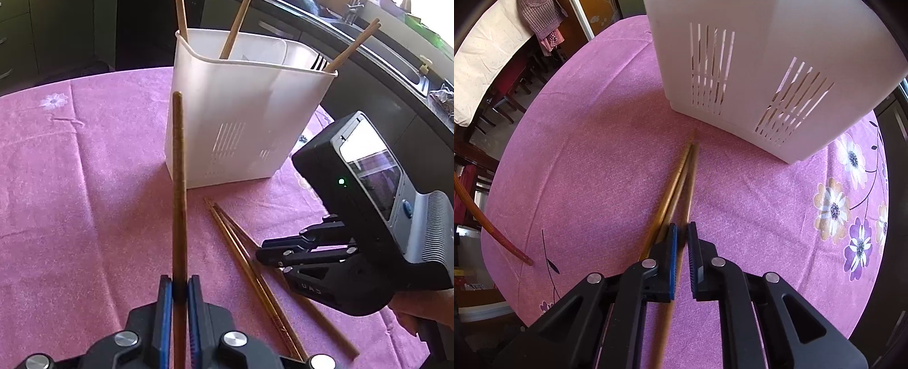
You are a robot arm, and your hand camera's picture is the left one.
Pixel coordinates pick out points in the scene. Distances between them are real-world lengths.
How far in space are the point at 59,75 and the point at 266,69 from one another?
70.47 inches

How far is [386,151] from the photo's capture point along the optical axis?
17.9 cm

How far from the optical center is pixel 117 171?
295 millimetres

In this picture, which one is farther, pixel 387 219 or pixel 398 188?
pixel 398 188

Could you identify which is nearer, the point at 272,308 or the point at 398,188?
the point at 398,188

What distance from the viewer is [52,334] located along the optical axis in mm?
173

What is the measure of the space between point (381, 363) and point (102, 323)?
0.973ft

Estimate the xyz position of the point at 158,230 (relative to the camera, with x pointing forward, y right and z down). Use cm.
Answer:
(26.4, -6.6, 4.4)

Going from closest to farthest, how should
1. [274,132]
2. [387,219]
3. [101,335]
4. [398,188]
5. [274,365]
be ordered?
[274,365], [387,219], [398,188], [101,335], [274,132]

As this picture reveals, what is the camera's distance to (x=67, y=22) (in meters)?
1.282

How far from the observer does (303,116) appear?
0.886 feet

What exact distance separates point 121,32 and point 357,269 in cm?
159.4

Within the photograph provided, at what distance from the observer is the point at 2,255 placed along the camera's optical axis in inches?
7.74

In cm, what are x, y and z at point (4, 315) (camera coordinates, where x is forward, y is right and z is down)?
(16.5, -18.7, 11.0)

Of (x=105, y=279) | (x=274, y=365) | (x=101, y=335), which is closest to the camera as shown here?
(x=274, y=365)

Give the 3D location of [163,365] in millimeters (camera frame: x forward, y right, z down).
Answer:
(67, -16, 51)

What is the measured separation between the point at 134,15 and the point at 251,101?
51.89 inches

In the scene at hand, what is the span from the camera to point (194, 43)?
222 mm

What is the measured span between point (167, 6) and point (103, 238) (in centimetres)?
113.7

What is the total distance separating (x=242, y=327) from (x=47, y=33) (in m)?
1.760

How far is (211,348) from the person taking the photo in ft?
0.245

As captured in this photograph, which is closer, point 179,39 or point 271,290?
point 179,39

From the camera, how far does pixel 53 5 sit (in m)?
1.126
